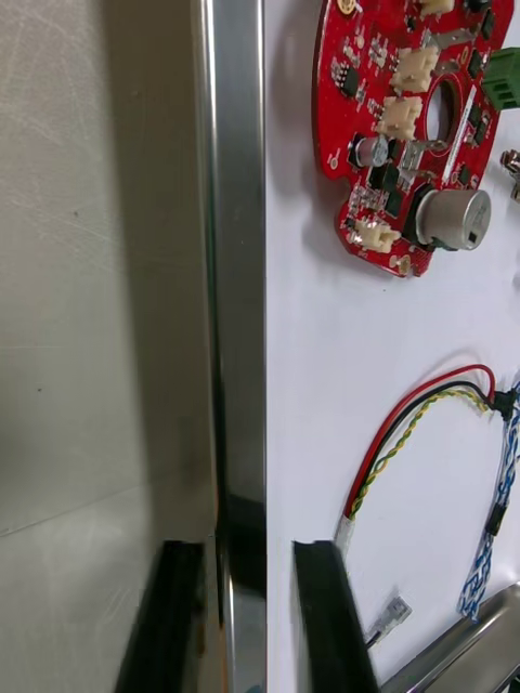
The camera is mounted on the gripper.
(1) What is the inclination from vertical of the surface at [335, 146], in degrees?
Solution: 88
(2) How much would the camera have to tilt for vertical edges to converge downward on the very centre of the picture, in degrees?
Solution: 38
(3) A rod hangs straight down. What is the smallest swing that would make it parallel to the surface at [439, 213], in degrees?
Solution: 7
